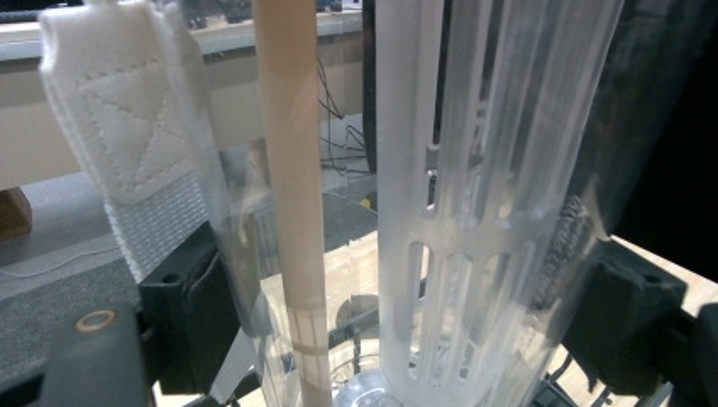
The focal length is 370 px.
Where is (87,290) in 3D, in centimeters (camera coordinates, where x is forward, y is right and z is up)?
(120.3, -89.5, -29.1)

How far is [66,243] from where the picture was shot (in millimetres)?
1410

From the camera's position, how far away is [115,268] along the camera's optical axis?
4.236 feet

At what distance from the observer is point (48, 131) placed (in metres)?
1.128

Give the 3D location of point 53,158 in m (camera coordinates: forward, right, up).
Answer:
(1.169, -0.978, 0.142)

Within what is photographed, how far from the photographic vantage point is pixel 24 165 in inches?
44.99

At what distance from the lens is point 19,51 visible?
0.999m

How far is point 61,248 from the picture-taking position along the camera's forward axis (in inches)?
54.50

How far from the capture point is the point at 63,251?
4.481ft

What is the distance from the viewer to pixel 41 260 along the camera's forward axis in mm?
1329

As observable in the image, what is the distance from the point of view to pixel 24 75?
1041 millimetres

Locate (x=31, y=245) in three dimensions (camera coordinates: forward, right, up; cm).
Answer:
(140.2, -125.8, -16.3)
